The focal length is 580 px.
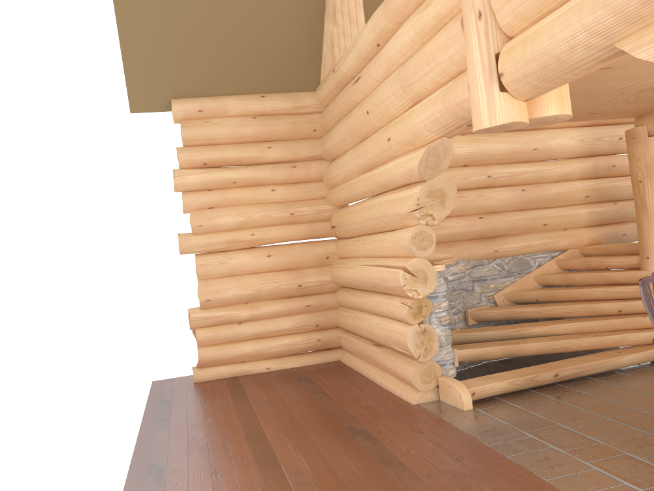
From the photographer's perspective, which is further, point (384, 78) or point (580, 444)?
point (384, 78)

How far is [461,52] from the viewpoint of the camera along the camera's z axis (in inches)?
186

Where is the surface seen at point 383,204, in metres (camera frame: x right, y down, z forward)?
(0.68, -0.50, 6.98)

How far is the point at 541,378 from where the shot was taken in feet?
21.0

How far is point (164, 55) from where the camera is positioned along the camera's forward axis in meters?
8.44

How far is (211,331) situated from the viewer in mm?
8921

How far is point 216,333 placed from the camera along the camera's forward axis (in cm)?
893

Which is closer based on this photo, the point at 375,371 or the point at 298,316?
the point at 375,371

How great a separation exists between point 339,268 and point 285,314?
3.96ft

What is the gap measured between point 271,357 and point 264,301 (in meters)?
0.89

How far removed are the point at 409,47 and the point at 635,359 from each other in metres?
4.48

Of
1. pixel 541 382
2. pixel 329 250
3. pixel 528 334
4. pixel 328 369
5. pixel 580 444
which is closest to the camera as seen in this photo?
pixel 580 444

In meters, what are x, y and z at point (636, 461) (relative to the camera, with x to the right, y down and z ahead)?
(2.31, 1.61, 4.32)

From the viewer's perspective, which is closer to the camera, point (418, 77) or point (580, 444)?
point (580, 444)

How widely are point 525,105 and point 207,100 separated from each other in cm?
583

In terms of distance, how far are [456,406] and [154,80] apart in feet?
20.6

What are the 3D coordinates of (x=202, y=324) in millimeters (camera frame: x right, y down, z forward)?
(-1928, 1228, 8915)

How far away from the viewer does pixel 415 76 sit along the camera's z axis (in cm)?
556

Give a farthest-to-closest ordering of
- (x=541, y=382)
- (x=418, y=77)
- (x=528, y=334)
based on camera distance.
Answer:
(x=528, y=334) > (x=541, y=382) > (x=418, y=77)

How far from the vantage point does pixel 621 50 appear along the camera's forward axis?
127 inches

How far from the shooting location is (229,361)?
8969 millimetres

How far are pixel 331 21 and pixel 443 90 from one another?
419 centimetres

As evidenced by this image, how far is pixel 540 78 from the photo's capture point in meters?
3.82
